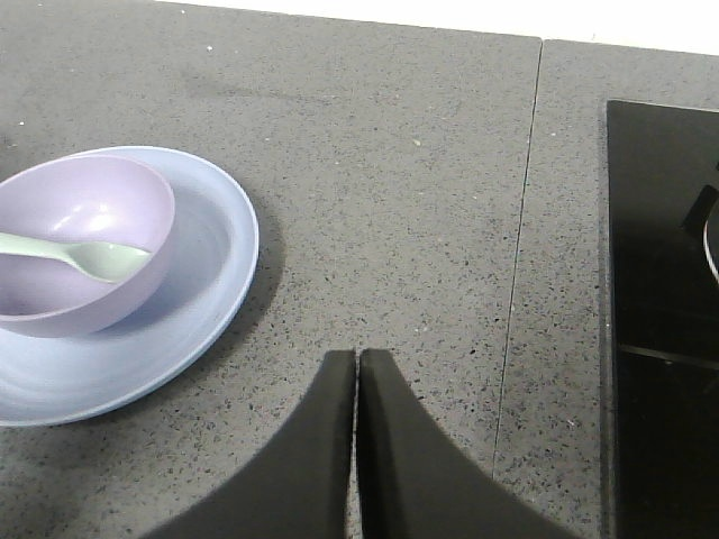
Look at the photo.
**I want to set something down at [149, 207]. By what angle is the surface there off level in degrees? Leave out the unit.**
68

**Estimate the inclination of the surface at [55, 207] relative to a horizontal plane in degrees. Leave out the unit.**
65

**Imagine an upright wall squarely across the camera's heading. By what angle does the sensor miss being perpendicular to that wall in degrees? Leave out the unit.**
40

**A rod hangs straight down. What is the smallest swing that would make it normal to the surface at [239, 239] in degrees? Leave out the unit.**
35

